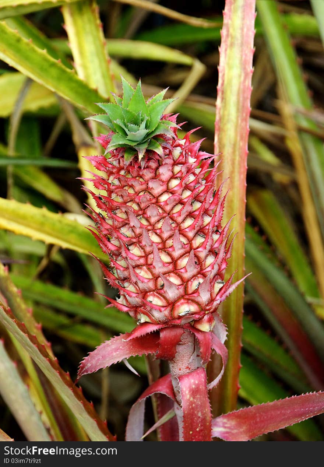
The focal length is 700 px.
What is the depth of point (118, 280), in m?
0.448
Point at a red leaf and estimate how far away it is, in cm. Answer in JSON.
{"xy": [118, 352], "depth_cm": 44.7}
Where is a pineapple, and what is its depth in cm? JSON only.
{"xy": [160, 241], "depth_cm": 42.9}
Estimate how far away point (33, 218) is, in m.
0.555
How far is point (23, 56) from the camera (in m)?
0.560
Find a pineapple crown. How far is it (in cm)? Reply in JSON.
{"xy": [136, 121], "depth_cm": 43.1}
